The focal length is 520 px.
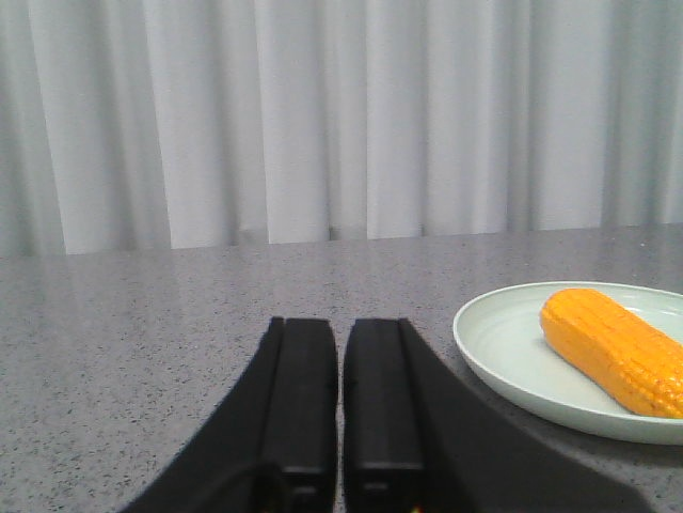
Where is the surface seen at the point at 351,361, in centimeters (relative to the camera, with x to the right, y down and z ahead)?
(0.2, 2.5, 10.0)

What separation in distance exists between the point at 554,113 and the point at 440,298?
1.145ft

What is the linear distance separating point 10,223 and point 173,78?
314 mm

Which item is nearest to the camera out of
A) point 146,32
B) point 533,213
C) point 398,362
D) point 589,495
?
point 589,495

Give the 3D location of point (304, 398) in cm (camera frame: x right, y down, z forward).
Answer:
(-0.6, 2.7, 8.6)

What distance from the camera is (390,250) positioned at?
674mm

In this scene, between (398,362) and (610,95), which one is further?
(610,95)

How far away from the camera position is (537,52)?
68.0cm

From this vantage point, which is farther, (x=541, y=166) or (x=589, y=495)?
(x=541, y=166)

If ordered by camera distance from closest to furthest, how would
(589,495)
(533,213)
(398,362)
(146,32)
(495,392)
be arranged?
(589,495)
(398,362)
(495,392)
(146,32)
(533,213)

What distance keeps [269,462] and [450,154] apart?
68.0 cm

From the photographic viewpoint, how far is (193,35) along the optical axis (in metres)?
0.67

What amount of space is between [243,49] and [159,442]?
1.728 ft

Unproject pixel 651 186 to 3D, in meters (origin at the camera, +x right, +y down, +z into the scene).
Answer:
(0.425, -0.064, 0.726)

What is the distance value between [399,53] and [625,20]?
29.0 centimetres

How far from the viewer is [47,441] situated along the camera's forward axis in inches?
12.14

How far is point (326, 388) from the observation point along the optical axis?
0.292 ft

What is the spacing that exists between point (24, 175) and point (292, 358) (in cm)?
76.6

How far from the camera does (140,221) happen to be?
755 millimetres

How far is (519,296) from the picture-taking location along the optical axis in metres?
0.43

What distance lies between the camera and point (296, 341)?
0.335ft

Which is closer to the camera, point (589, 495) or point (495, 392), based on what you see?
point (589, 495)

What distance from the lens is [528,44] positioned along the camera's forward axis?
26.78 inches
